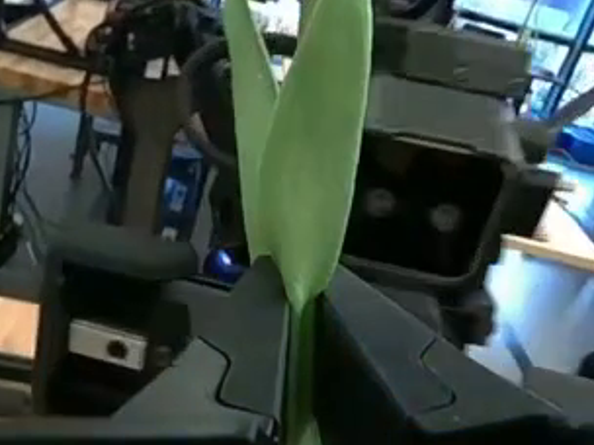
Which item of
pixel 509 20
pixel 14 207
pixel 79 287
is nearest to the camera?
pixel 79 287

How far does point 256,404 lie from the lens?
0.062m

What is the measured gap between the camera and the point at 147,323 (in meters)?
0.177

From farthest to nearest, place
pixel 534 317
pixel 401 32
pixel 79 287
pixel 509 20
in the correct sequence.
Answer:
1. pixel 509 20
2. pixel 534 317
3. pixel 401 32
4. pixel 79 287

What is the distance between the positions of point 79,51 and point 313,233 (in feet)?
5.404

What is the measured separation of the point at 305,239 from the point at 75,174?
9.204ft

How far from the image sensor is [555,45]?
4.692 meters

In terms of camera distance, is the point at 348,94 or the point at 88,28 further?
the point at 88,28

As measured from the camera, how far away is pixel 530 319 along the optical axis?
2.933 metres

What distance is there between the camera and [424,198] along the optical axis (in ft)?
0.590

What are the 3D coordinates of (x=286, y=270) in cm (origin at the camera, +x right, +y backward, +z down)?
(-0.2, -9.8, 0.7)

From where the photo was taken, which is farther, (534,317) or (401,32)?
(534,317)

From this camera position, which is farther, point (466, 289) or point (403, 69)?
point (403, 69)

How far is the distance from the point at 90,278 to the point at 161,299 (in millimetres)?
20

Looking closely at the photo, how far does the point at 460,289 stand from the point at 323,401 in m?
0.104

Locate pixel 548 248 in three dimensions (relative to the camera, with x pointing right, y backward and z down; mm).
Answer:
(556, -1473, 56)

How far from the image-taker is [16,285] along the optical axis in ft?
5.639

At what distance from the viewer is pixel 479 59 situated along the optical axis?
22.0 centimetres

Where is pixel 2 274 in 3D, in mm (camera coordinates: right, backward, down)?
(-824, -1732, 145)

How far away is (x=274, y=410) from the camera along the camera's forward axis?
6.3cm

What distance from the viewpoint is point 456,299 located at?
0.621 feet

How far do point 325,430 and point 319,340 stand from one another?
0.043 feet

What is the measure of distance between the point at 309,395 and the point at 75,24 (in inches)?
74.31
